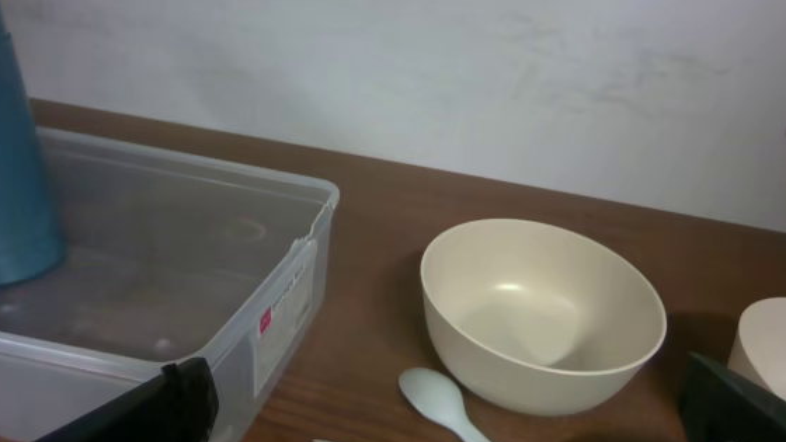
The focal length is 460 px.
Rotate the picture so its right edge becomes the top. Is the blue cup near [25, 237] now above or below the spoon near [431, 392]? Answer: Below.
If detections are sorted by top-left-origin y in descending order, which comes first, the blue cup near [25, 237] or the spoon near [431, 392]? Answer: The spoon.
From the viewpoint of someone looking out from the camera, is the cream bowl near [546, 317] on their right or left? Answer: Right.
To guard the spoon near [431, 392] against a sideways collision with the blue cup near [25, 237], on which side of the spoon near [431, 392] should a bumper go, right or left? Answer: Left.
